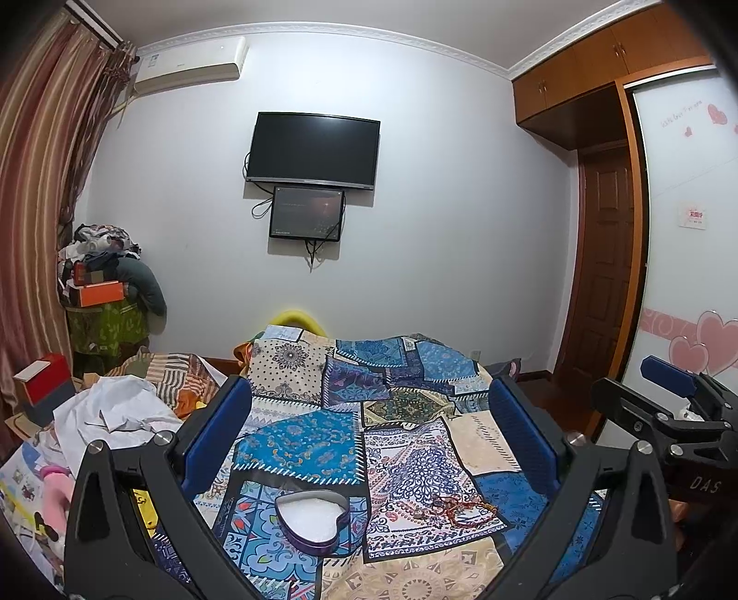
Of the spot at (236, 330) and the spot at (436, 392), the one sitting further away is the spot at (236, 330).
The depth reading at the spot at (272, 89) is 1.35 m.
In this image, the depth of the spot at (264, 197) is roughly 1.49 m.
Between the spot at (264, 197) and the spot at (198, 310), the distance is 0.80 m.
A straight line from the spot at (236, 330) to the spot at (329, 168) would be 1.10 m long.
